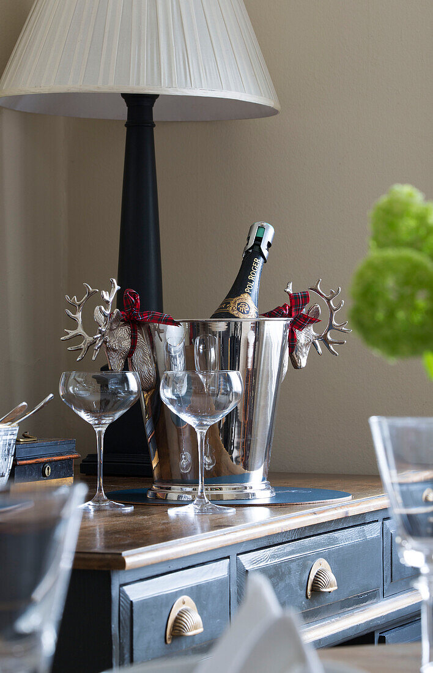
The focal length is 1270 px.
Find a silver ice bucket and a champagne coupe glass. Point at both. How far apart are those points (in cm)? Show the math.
Silver ice bucket: pixel (237, 427), depth ≈ 175.1 cm
Champagne coupe glass: pixel (202, 415), depth ≈ 164.5 cm
Difference in the image plane ≈ 5.3 cm
Depth difference = 175.1 - 164.5 = 10.6 cm
Total distance = √(difference in the image plane² + depth difference²) = √(5.3² + 10.6²) = 11.9 cm
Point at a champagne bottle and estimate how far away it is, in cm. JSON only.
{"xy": [248, 276], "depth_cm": 190.8}
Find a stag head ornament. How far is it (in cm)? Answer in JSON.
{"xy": [112, 337], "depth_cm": 177.6}
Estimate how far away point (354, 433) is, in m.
2.13
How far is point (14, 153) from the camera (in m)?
2.20
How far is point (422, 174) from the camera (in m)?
2.07
